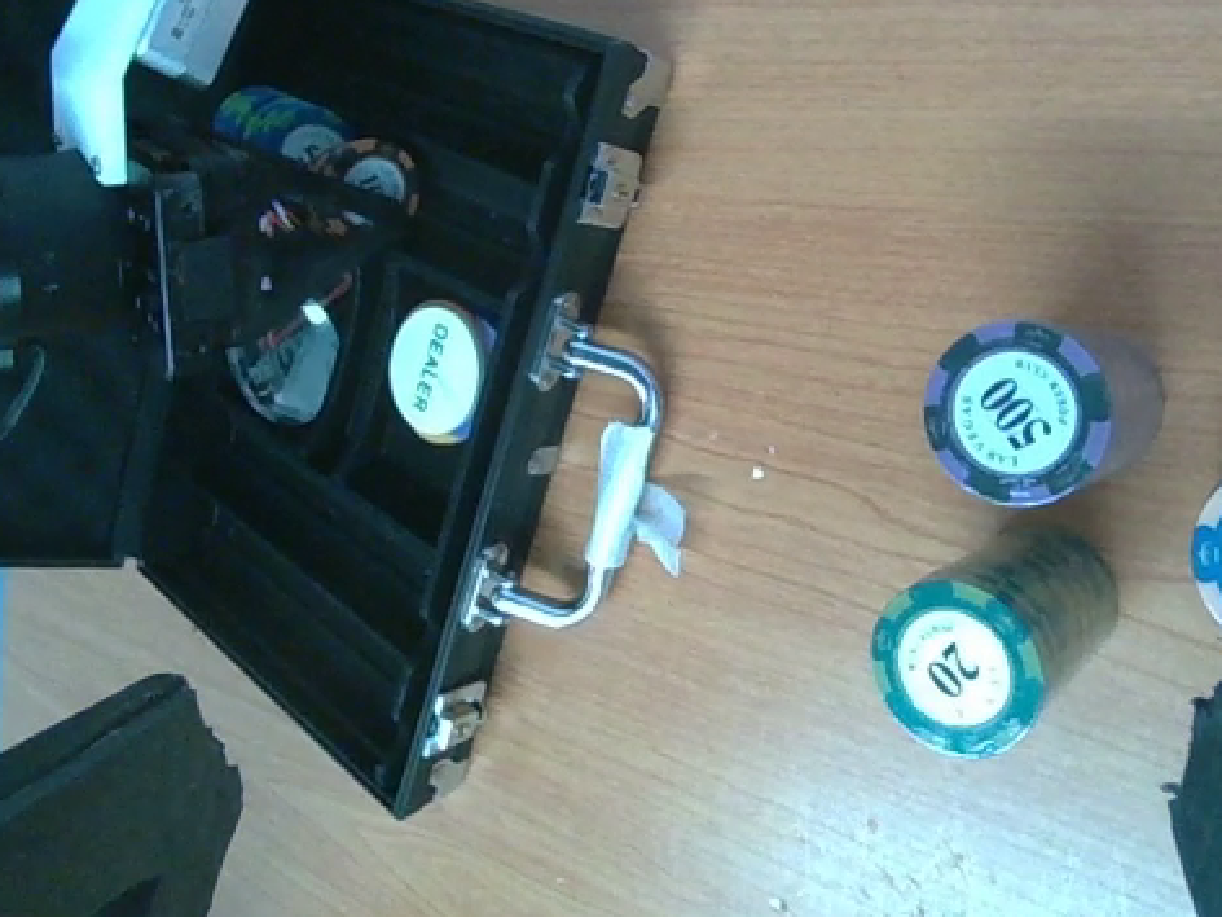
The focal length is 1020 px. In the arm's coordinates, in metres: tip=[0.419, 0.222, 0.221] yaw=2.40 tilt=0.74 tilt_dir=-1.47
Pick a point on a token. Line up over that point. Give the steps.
Token: pixel (1039, 410)
Spot straight below the gripper: (1144, 511)
Error right in the picture ≈ -0.007 m
Error up in the picture ≈ 0.027 m
Picture right, in the arm's axes = (cos(yaw), sin(yaw)) = (cos(2.40), sin(2.40)) = (-0.737, 0.675)
Picture up, in the arm's axes = (-sin(yaw), cos(yaw)) = (-0.675, -0.737)
Move = error right × picture right + error up × picture up = -0.007 × (-0.737, 0.675) + 0.027 × (-0.675, -0.737) = (-0.013, -0.025) m
New position = tip + move = (0.419, 0.222) + (-0.013, -0.025) = (0.406, 0.197) m
Length of the move = √((-0.013)² + (-0.025)²) = 0.028 m
Lined up before moving (within 0.02 m)? 0.028 ≥ 0.02, so no
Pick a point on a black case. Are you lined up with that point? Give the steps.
Black case: pixel (332, 545)
Spot straight below the gripper: (1144, 511)
Error right in the picture ≈ -0.317 m
Error up in the picture ≈ -0.038 m
Picture right, in the arm's axes = (cos(yaw), sin(yaw)) = (cos(2.40), sin(2.40)) = (-0.737, 0.675)
Picture up, in the arm's axes = (-sin(yaw), cos(yaw)) = (-0.675, -0.737)
Move = error right × picture right + error up × picture up = -0.317 × (-0.737, 0.675) + (-0.038) × (-0.675, -0.737) = (0.259, -0.186) m
New position = tip + move = (0.419, 0.222) + (0.259, -0.186) = (0.678, 0.036) m
Length of the move = √(0.259² + (-0.186)²) = 0.319 m
Lined up (within 0.02 m)? 0.319 ≥ 0.02, so no
